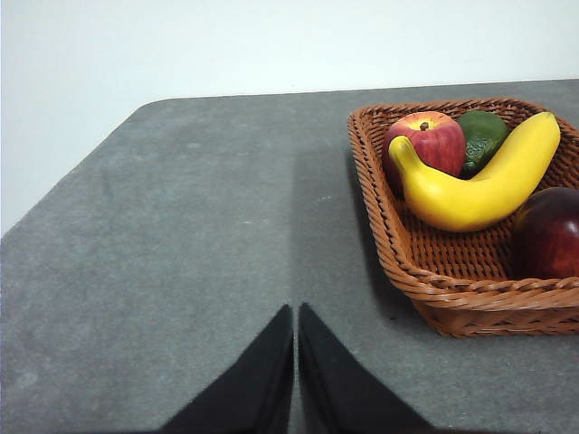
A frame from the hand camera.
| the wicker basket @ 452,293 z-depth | 21 centimeters. |
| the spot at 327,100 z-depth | 67 centimeters. |
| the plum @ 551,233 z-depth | 25 centimeters. |
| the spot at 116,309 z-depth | 29 centimeters. |
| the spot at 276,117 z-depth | 61 centimeters. |
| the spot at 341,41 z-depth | 66 centimeters. |
